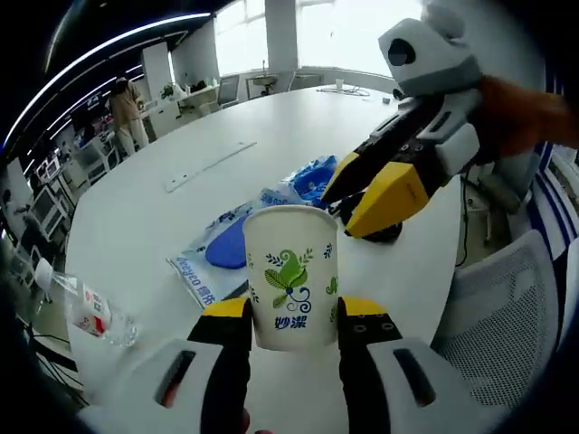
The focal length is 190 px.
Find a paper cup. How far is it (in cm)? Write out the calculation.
Location: (290, 239)
Edge pixels: (249, 279), (337, 276)
Size in pixels = √((337 - 249)² + (279 - 276)²) = 88 px
Real size ≈ 4.9 cm
Depth = focal length × real size / size in pixels = 190 × 4.9 / 88 = 10.6 cm
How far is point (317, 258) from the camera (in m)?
0.098
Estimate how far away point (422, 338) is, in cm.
15.8
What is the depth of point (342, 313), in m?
0.090
